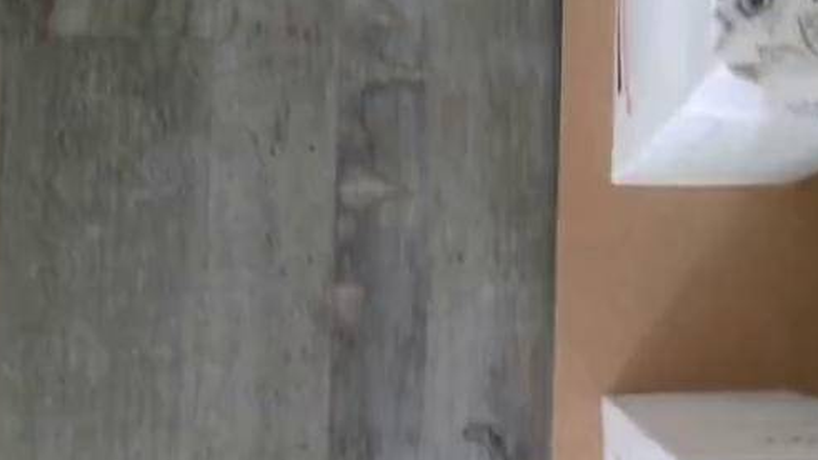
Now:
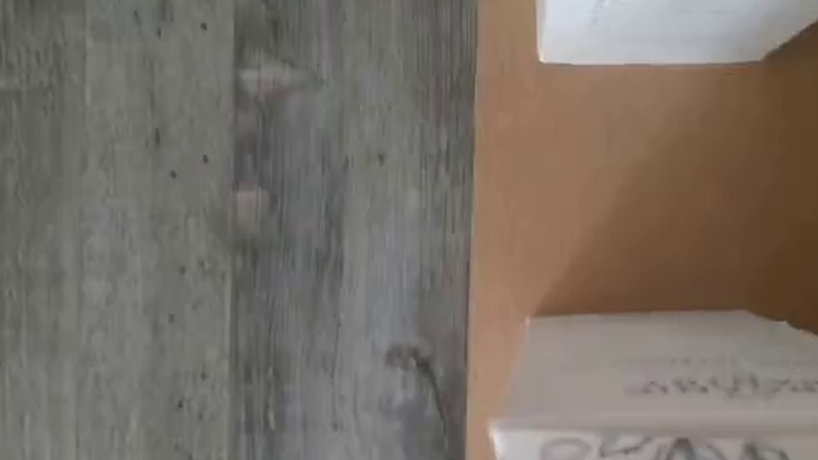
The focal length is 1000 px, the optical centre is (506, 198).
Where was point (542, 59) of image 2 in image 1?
[614, 180]
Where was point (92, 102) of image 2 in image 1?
[214, 210]
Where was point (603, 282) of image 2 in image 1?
[665, 367]
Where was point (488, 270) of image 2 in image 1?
[569, 357]
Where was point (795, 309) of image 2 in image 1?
out of view
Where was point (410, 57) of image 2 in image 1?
[485, 173]
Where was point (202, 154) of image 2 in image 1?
[307, 255]
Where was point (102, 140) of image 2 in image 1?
[221, 243]
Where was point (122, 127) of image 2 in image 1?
[239, 232]
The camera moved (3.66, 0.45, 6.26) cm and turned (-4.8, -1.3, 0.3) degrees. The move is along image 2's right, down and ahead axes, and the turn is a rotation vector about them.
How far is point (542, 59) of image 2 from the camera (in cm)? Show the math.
In image 1: (614, 180)
Lens distortion: small
With the camera's turn undone = (614, 180) rotated by (4.8, 1.3, -0.3) degrees = (637, 95)
Parallax in x = 637 - 542 = 95 px
Pixels from centre = 637 - 506 = 131 px
Depth = (focal length * move right - pixels from centre * move ahead) / parallax = (1000 * 3.66 - 131 * 6.26) / 95 = (3660 - 820.06) / 95 = 2839.94 / 95 = 29.9 cm
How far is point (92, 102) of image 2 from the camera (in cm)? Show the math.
In image 1: (214, 210)
Lens distortion: small
With the camera's turn undone = (214, 210) rotated by (4.8, 1.3, -0.3) degrees = (238, 128)
Parallax in x = 238 - 92 = 146 px
Pixels from centre = 238 - 506 = -268 px
Depth = (focal length * move right - pixels from centre * move ahead) / parallax = (1000 * 3.66 - (-268) * 6.26) / 146 = (3660 - (-1677.68)) / 146 = 5337.68 / 146 = 36.6 cm
